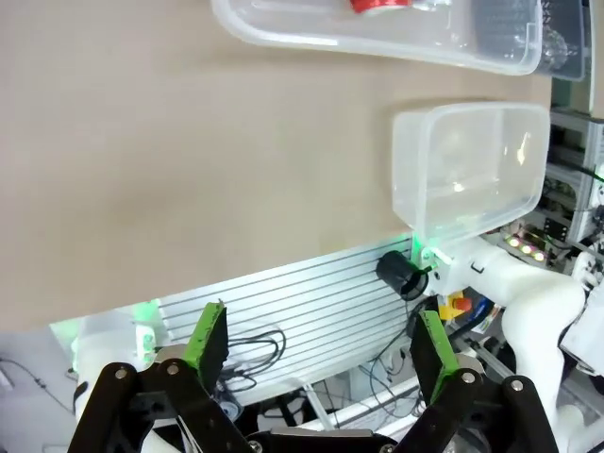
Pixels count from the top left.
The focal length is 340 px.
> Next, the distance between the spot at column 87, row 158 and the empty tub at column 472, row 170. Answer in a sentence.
Going straight from the spot at column 87, row 158 to the empty tub at column 472, row 170 covers 63.6 centimeters.
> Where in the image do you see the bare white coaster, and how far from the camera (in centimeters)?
I can't see the bare white coaster here.
